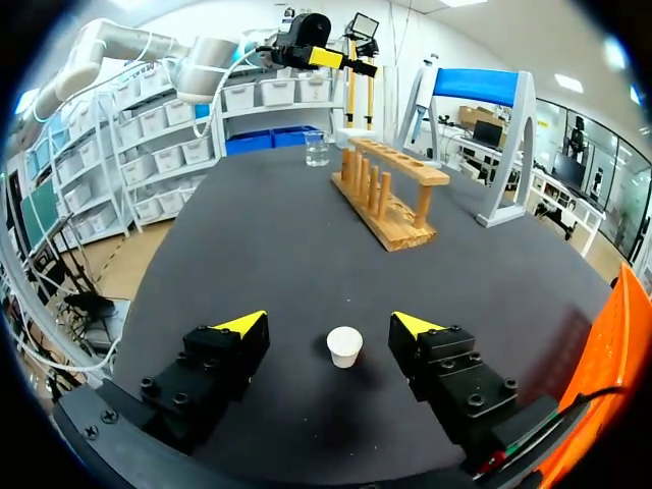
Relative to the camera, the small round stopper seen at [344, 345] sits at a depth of 5 in.
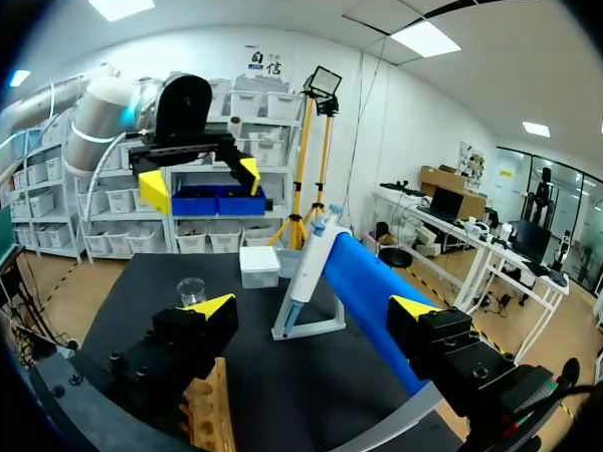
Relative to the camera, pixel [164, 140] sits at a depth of 8 in.
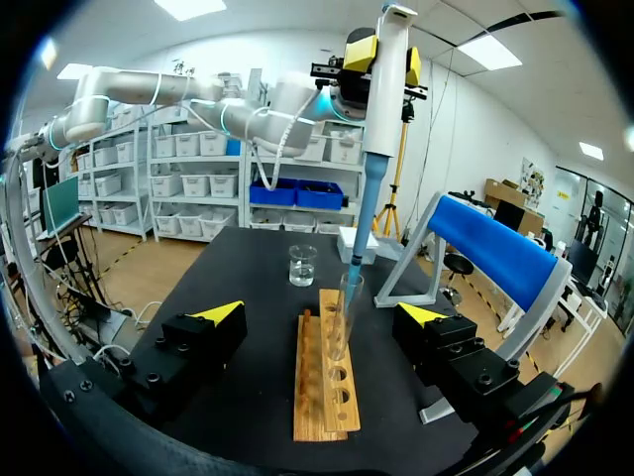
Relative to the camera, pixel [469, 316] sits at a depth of 55 in.
